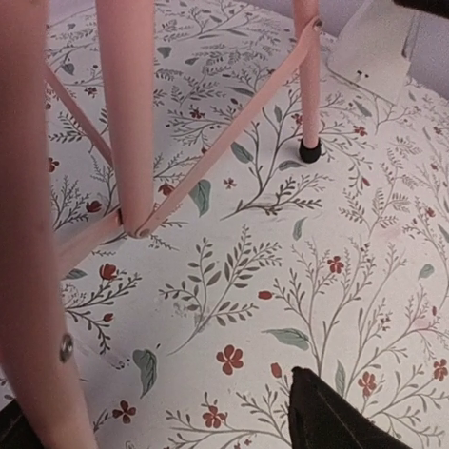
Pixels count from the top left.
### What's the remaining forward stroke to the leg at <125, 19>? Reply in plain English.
The approach depth from the fingertips to the leg at <125, 19> is about 4.5 centimeters.

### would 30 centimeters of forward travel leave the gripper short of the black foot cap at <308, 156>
nope

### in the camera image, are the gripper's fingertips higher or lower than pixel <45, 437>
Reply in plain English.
The gripper's fingertips are higher in the camera image.

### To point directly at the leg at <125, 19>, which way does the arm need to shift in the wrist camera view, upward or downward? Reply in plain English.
For the jaws to point directly at the leg at <125, 19>, the camera frame direction is up.

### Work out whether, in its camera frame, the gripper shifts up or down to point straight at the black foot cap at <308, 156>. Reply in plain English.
Pointing the TCP at the black foot cap at <308, 156> means moving it in the image up.

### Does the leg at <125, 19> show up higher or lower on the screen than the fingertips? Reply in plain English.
In the image, the leg at <125, 19> appears higher than the fingertips.

